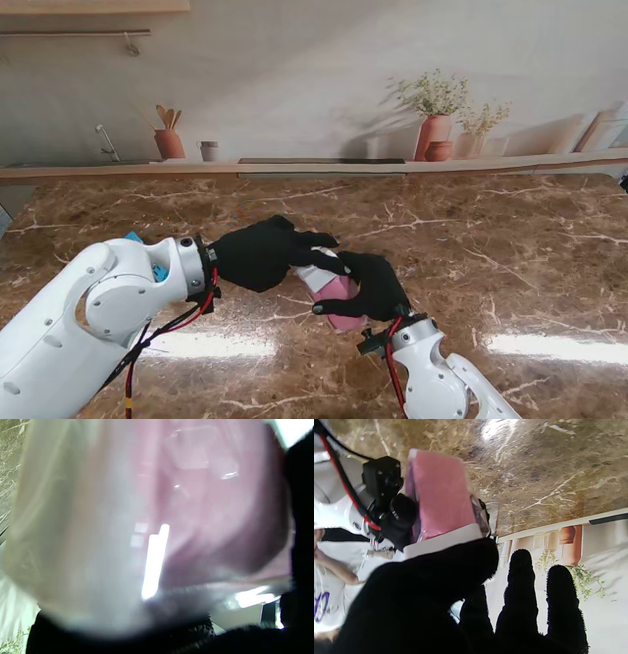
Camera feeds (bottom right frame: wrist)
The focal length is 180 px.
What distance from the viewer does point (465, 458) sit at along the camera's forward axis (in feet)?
1.256

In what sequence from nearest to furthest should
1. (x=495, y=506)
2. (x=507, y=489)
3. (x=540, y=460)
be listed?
(x=540, y=460) → (x=507, y=489) → (x=495, y=506)

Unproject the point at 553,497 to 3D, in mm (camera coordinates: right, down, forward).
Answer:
(220, -104, 486)

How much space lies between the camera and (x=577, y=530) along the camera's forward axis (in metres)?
0.686

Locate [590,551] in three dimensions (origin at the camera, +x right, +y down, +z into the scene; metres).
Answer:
(0.411, 0.052, 0.625)

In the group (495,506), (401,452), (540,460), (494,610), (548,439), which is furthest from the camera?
(494,610)

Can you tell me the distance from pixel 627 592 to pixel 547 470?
0.427 m

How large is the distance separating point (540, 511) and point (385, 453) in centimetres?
48.0

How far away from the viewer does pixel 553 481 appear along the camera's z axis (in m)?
0.415

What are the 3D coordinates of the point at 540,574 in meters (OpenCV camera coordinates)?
(0.310, 0.167, 0.802)

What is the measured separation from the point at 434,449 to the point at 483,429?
4.69 inches

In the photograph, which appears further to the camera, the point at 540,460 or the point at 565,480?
the point at 565,480

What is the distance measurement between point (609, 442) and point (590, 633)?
56.4 centimetres

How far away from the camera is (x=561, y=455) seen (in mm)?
327

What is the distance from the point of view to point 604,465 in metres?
0.335

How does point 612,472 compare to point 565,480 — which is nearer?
point 612,472

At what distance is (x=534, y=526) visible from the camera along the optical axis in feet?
2.560

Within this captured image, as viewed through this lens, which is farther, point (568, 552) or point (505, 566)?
point (505, 566)

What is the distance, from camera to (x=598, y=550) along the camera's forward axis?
0.600 metres

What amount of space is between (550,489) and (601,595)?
1.262ft

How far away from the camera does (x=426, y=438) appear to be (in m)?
0.340

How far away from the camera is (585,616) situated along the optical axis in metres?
0.594

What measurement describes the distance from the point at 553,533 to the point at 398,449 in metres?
0.681
